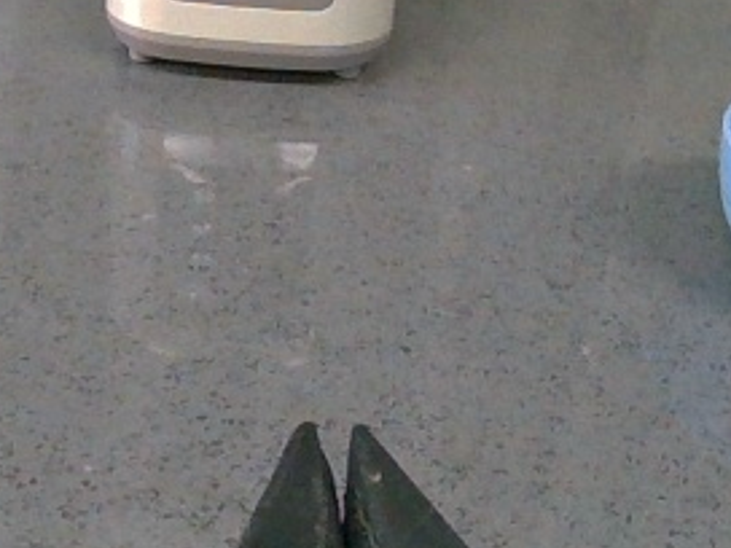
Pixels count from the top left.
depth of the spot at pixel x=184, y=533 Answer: Somewhere near 0.292 meters.
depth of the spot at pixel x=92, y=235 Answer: Somewhere near 0.411 meters.
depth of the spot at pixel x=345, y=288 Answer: Somewhere near 0.402 meters.
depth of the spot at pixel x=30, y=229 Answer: Somewhere near 0.410 meters.
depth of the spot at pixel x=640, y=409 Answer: Somewhere near 0.363 meters.
